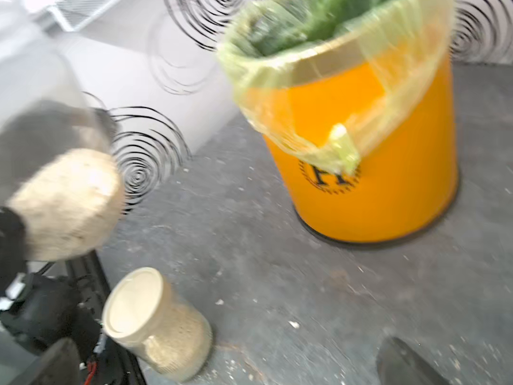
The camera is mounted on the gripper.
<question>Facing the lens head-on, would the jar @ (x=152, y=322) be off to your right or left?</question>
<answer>Right.</answer>
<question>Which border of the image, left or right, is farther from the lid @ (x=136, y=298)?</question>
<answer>Right.</answer>
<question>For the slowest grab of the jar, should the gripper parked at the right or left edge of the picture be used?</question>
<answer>Right.</answer>
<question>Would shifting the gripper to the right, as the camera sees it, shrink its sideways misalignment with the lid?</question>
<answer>No.</answer>
